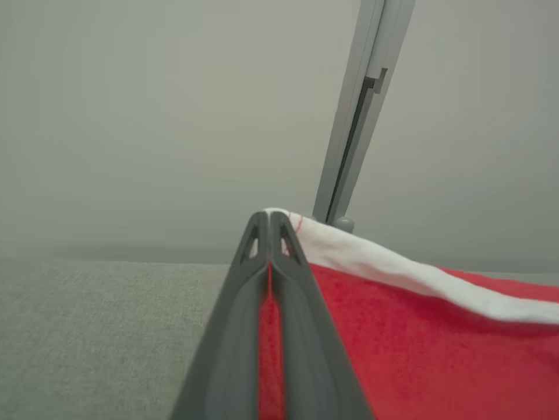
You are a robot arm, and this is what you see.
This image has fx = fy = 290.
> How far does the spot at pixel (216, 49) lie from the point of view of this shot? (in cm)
36.7 cm
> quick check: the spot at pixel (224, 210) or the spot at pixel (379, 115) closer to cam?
The spot at pixel (379, 115)
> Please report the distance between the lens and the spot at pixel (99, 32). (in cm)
34.9 cm
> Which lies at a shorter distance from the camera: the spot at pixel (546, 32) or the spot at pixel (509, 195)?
The spot at pixel (546, 32)
